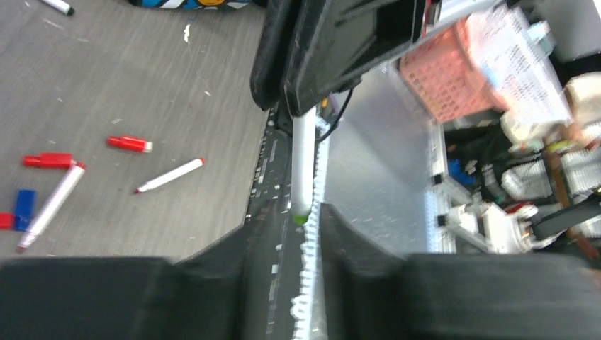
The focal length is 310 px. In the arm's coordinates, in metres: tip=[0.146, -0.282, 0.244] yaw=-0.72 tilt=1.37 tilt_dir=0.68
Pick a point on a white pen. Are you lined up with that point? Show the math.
White pen: pixel (193, 164)
Where the gripper would land if lowered vertically: (154, 262)
Offset right in the picture ≈ 0.019 m
Offset up in the picture ≈ 0.114 m
Picture right, in the arm's axes = (cos(yaw), sin(yaw)) = (cos(-0.72), sin(-0.72)) = (0.752, -0.659)
Picture up, in the arm's axes = (-sin(yaw), cos(yaw)) = (0.659, 0.752)
Move = offset right × picture right + offset up × picture up = 0.019 × (0.752, -0.659) + 0.114 × (0.659, 0.752) = (0.089, 0.073) m
Goal = tip + move = (0.146, -0.282) + (0.089, 0.073) = (0.235, -0.209) m
Length of the move = √(0.089² + 0.073²) = 0.115 m
Lined up (within 0.02 m)? 0.115 ≥ 0.02, so no
